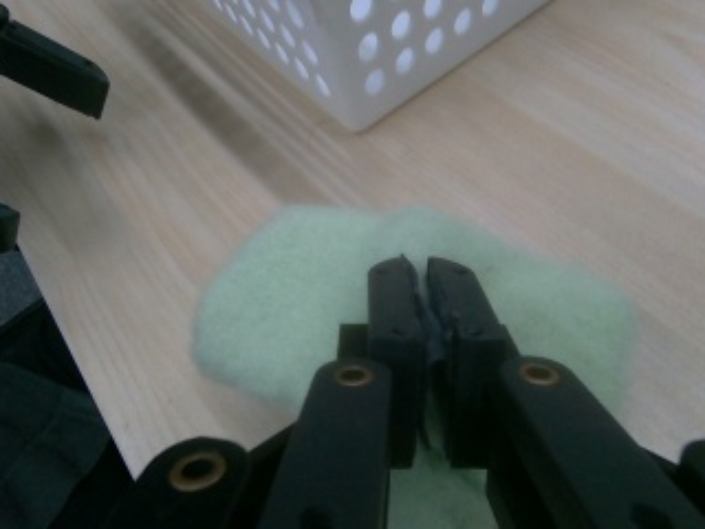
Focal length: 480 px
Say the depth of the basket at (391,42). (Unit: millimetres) About 172 mm.
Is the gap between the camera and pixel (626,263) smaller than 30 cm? Yes
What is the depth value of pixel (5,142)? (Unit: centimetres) It's roughly 24.5 cm from the lens.
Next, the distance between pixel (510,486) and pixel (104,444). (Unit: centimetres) Around 23.8 cm, point to point.
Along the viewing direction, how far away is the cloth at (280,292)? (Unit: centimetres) About 16.7 cm.
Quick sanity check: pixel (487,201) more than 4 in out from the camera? Yes
